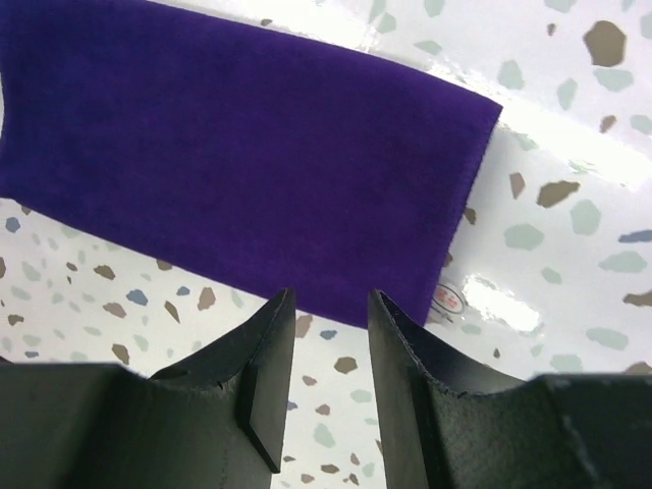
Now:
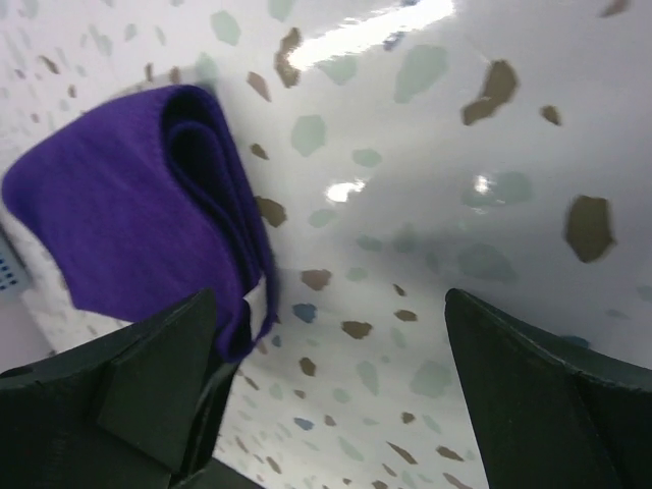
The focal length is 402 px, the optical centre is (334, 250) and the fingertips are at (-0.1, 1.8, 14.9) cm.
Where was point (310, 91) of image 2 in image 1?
[551, 218]
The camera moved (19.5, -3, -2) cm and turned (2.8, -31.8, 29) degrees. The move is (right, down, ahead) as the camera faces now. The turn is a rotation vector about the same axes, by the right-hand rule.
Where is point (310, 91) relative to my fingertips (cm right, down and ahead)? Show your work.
In image 1: (551, 218)
Lens distortion: small
Corrected for the turn = (551, 218) rotated by (-2.8, 31.8, -29) degrees = (920, -27)
Parallax in x = 920 - 310 = 610 px
Pixels from centre = 920 - 334 = 586 px
Depth = (focal length * move right - pixels from centre * move ahead) / parallax = (402 * 19.5 - 586 * (-2)) / 610 = (7839 - (-1172)) / 610 = 9011 / 610 = 14.8 cm
Right of the camera = (x - centre x) * depth / focal length = (310 - 334) * 14.8 / 402 = -0.9 cm
Down from the camera = (y - centre y) * depth / focal length = (91 - 250) * 14.8 / 402 = -5.9 cm
From the fingertips = (right, down, depth) - fingertips = (-0.9, -5.9, 14.8) - (-0.1, 1.8, 14.9) = (-0.8, -7.7, -0.1) cm
Between the fingers? no
